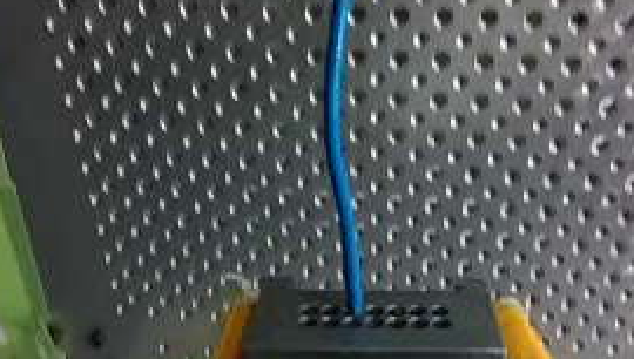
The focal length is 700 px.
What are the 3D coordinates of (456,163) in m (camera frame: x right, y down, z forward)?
(0.070, -0.008, 0.349)

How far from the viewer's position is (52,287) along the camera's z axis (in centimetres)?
44.2

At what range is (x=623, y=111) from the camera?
0.320 m

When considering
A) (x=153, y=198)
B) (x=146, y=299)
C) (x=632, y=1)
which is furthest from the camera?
(x=146, y=299)

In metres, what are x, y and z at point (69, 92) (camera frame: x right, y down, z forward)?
(-0.125, -0.044, 0.371)

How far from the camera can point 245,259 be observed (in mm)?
406

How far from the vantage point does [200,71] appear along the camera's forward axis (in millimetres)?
352

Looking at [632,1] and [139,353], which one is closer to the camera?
[632,1]

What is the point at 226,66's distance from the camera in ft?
1.144

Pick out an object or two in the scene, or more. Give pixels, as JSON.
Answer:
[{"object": "black connector", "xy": [376, 320]}, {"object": "blue cable", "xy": [336, 125]}]

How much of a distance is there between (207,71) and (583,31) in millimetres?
176

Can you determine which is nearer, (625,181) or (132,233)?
(625,181)

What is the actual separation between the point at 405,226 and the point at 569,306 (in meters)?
0.104

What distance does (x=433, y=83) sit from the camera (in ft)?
1.088

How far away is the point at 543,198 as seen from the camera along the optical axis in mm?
349

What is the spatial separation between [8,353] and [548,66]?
0.385 meters

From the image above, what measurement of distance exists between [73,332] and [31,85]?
0.168 m

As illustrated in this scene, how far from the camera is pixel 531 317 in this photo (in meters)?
0.386
